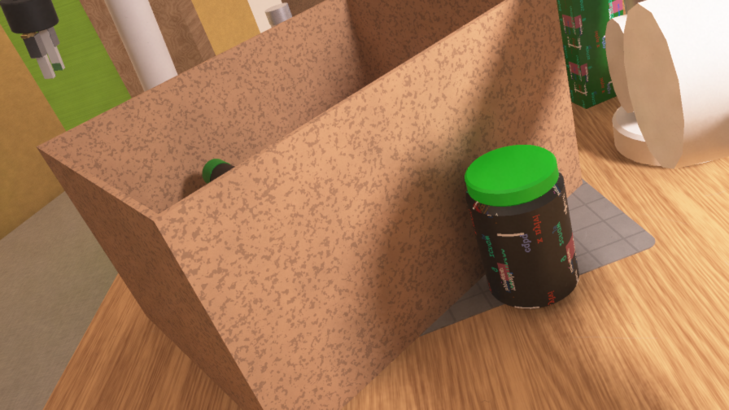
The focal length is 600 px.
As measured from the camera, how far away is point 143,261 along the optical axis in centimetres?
46.3

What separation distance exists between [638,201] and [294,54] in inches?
16.31

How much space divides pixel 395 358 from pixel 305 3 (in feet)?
5.86

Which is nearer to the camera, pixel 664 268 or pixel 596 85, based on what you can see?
pixel 664 268

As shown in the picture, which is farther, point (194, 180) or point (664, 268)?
point (194, 180)

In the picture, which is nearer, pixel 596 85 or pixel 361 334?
pixel 361 334

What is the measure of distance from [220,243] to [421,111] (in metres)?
0.19

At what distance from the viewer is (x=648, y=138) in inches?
15.07

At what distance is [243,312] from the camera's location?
399 millimetres

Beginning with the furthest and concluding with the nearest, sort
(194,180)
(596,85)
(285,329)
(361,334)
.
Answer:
(596,85) > (194,180) > (361,334) > (285,329)

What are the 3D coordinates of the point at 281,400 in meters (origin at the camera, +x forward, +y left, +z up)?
(0.436, 0.060, -0.142)

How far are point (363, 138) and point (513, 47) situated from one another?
17.7 centimetres

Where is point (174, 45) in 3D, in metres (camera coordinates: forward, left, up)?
(2.307, 0.728, 0.610)

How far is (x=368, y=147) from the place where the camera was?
437 millimetres

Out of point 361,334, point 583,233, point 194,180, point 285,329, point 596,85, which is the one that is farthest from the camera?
point 596,85

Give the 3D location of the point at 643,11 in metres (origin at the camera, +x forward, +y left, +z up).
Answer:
(0.334, -0.155, 0.107)

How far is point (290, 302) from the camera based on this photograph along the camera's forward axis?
422 mm

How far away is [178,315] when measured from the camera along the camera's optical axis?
48.2cm

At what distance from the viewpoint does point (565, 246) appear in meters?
0.48

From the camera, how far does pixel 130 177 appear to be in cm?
62.7

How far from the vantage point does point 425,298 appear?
0.51 meters

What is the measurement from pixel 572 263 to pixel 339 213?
0.20 metres

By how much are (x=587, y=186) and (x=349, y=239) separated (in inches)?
12.15
